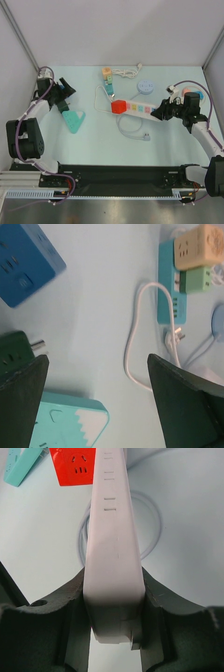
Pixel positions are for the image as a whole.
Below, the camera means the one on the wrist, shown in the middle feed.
lens-to-point x=133, y=287 distance	12.6 inches
further back: the blue cube socket @ x=14, y=263 or point x=62, y=296	point x=62, y=296
farther one between point x=30, y=252 and point x=156, y=281	point x=156, y=281
greater camera distance (point x=125, y=408, point x=25, y=418)	point x=125, y=408
measured depth of point x=161, y=373	4.8 inches
line length point x=62, y=296 to point x=25, y=418	6.9 inches
